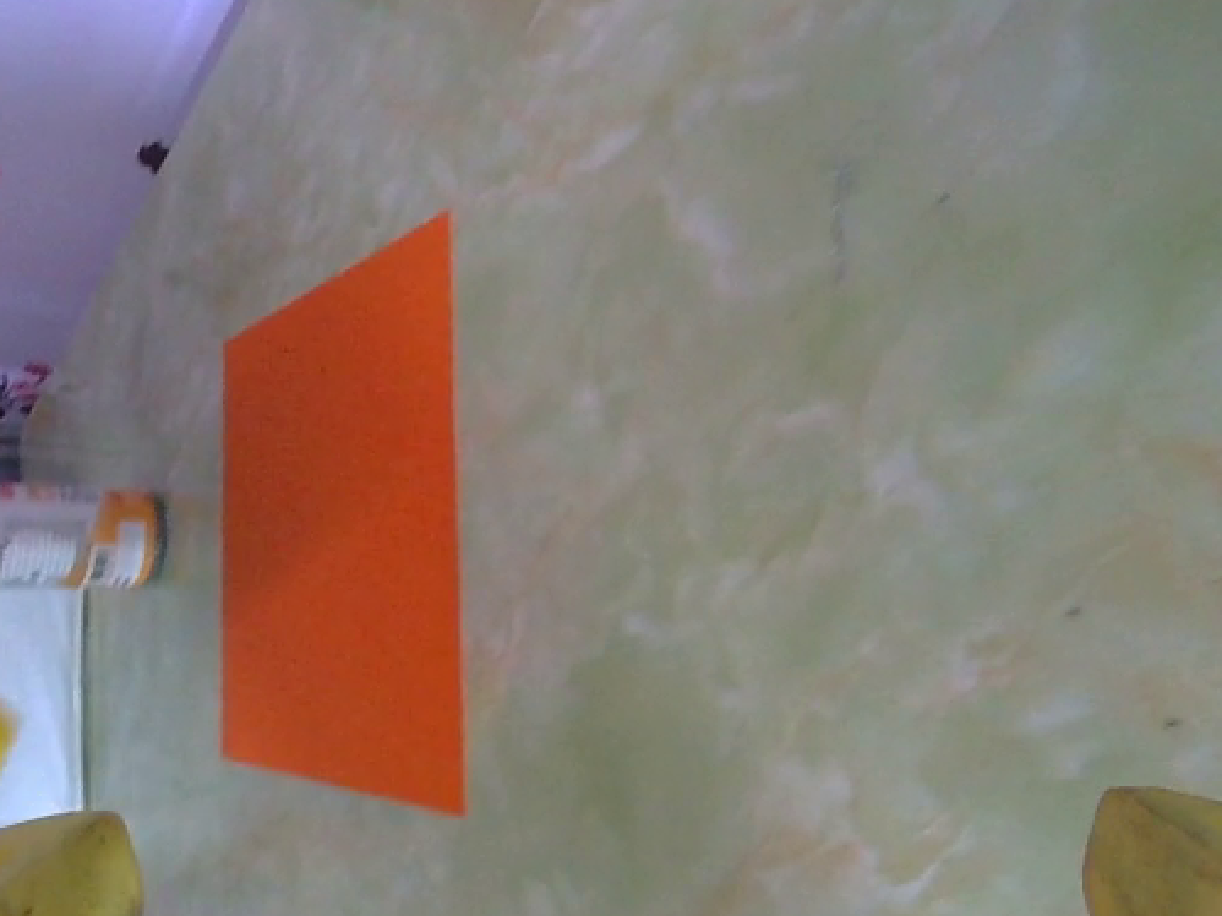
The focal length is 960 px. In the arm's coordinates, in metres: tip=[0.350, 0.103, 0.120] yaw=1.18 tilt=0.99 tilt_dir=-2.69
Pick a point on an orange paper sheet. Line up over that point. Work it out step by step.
Orange paper sheet: at (336, 508)
Spot straight below the gripper: (1081, 740)
Gap right in the picture ≈ -0.267 m
Gap up in the picture ≈ 0.067 m
Picture right, in the arm's axes = (cos(yaw), sin(yaw)) = (cos(1.18), sin(1.18)) = (0.381, 0.925)
Picture up, in the arm's axes = (-sin(yaw), cos(yaw)) = (-0.925, 0.381)
Move = gap right * picture right + gap up * picture up = -0.267 * (0.381, 0.925) + 0.067 * (-0.925, 0.381) = (-0.164, -0.221) m
Goal = tip + move = (0.350, 0.103) + (-0.164, -0.221) = (0.186, -0.118) m
Length of the move = sqrt((-0.164)^2 + (-0.221)^2) = 0.275 m
Lined up before moving (within 0.02 m)? 0.275 >= 0.02, so no
